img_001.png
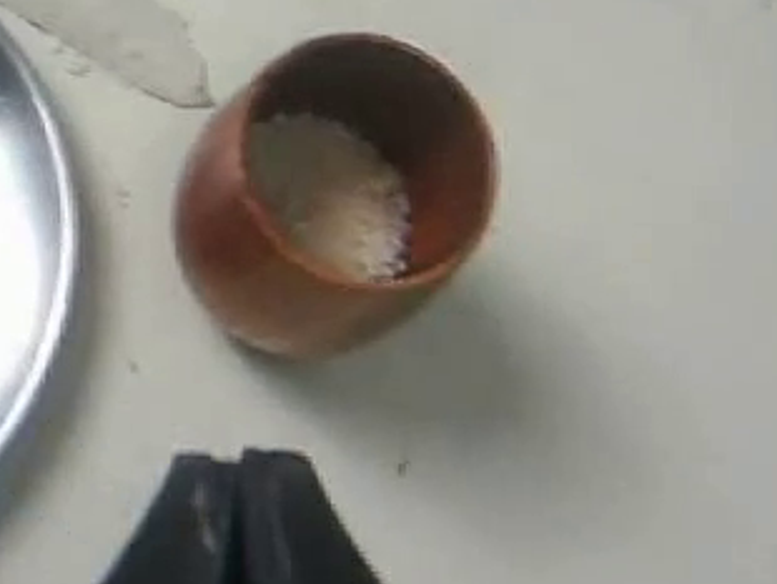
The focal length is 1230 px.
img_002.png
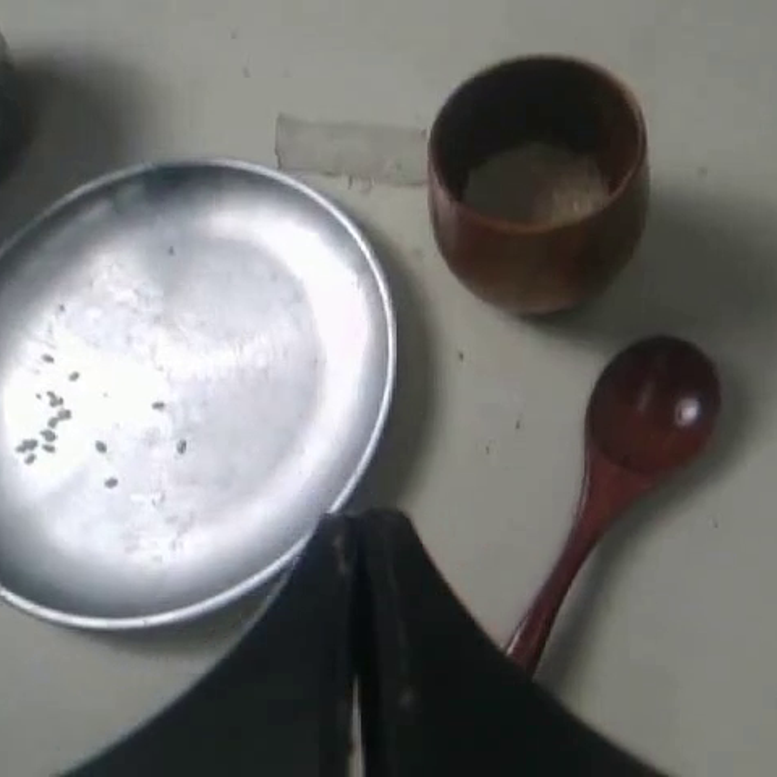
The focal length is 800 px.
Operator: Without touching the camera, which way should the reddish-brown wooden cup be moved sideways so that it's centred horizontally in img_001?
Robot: right
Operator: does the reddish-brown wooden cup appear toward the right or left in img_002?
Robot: right
